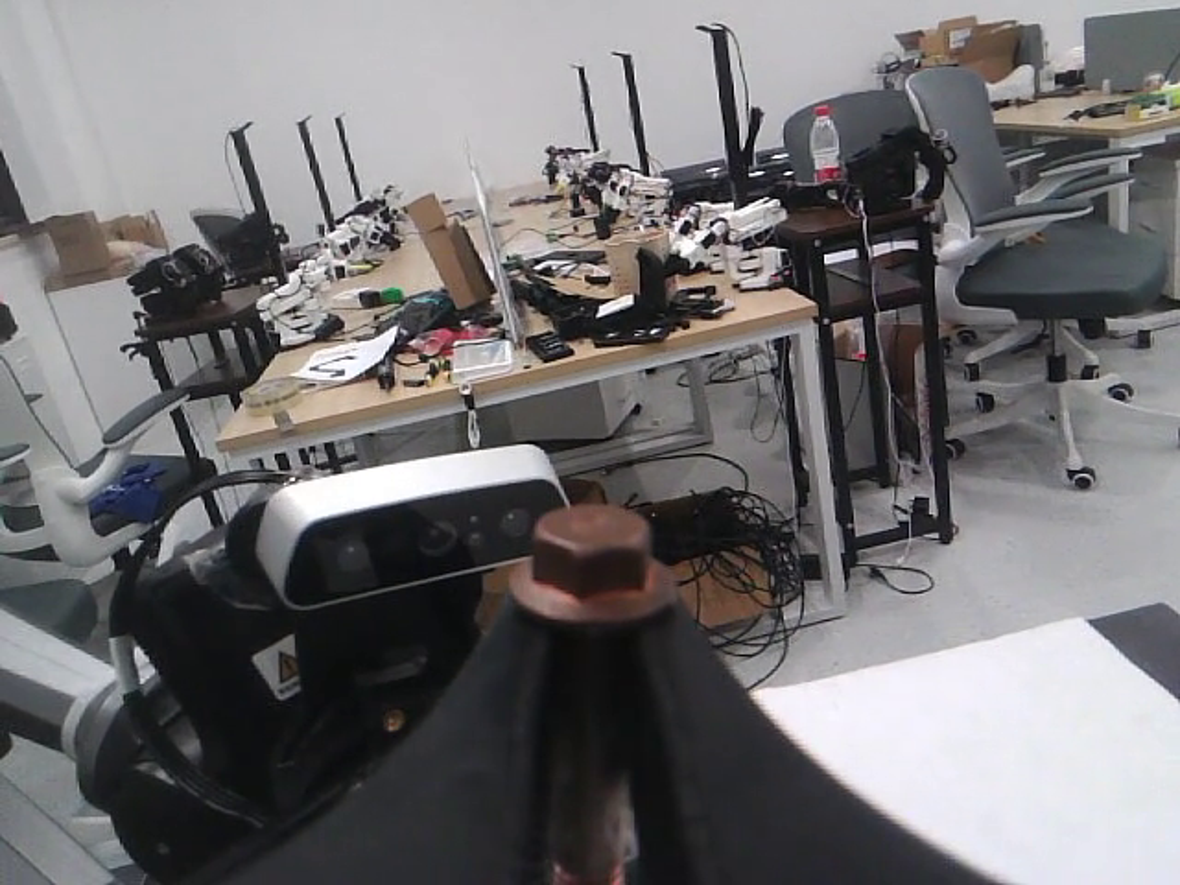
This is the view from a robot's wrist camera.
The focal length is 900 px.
the cardboard box seen at <80, 240> est. width (m): 0.19
range the bottle seen at <825, 139> to the cardboard box seen at <80, 240> (m): 2.99
nearest to cam (the cardboard box seen at <80, 240>|the bottle seen at <825, 139>): bottle
